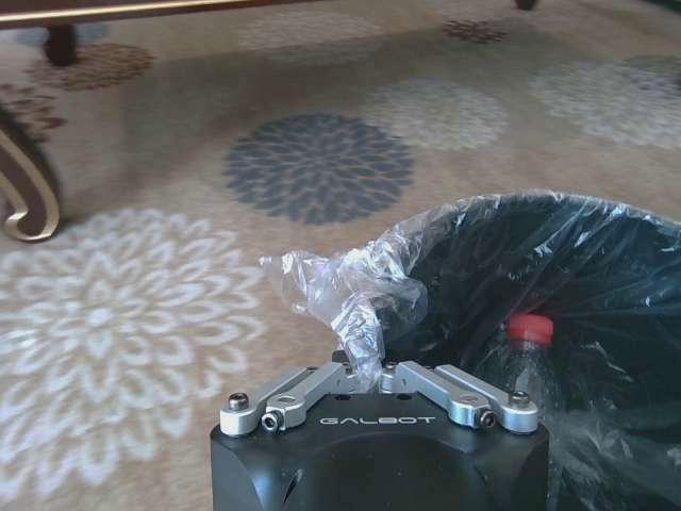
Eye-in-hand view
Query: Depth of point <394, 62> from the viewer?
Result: Measured from the camera, point <394, 62> is 1169 millimetres away.
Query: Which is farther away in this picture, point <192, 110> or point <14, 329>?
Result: Between point <14, 329> and point <192, 110>, the one that lies farther from the camera is point <192, 110>.
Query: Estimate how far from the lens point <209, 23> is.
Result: Point <209, 23> appears at a camera distance of 1329 millimetres.
